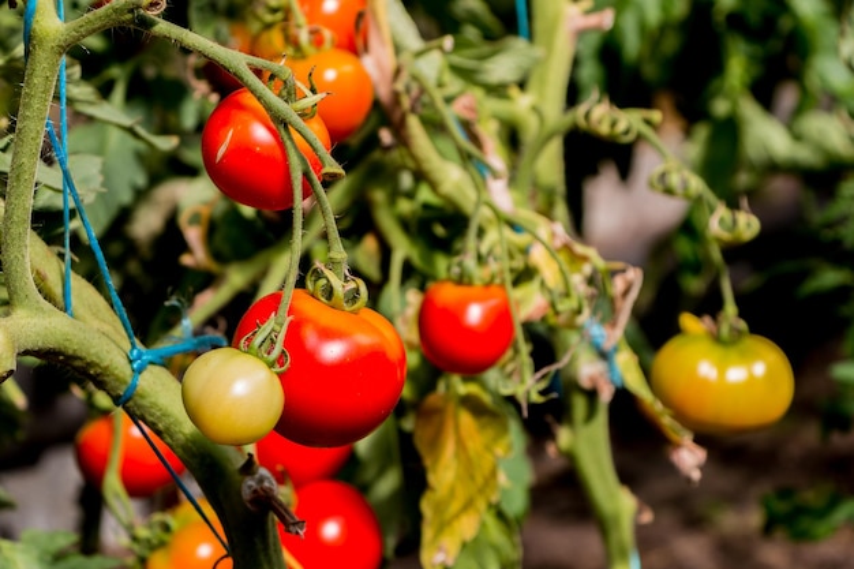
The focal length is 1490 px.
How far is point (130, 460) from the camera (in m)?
0.721
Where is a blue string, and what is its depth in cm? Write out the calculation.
Pixel: (179, 480)
Endpoints: (130, 414), (229, 554)
Size in pixels = √((229 − 130)² + (554 − 414)²) = 171 px
True size ≈ 6.9 cm
Depth = focal length × true size ÷ size in pixels = 1490 × 6.9 ÷ 171 = 60.1 cm
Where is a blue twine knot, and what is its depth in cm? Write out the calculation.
Pixel: (603, 349)
Endpoints: (590, 319), (621, 386)
Size in pixels = √((621 − 590)² + (386 − 319)²) = 74 px
True size ≈ 3.8 cm
Depth = focal length × true size ÷ size in pixels = 1490 × 3.8 ÷ 74 = 76.5 cm
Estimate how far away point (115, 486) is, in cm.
71.3
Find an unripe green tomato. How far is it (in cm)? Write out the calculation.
Pixel: (722, 382)
Endpoints: (650, 373), (793, 390)
Size in pixels = √((793 − 650)² + (390 − 373)²) = 144 px
True size ≈ 7.5 cm
Depth = focal length × true size ÷ size in pixels = 1490 × 7.5 ÷ 144 = 77.6 cm
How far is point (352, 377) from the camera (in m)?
0.513
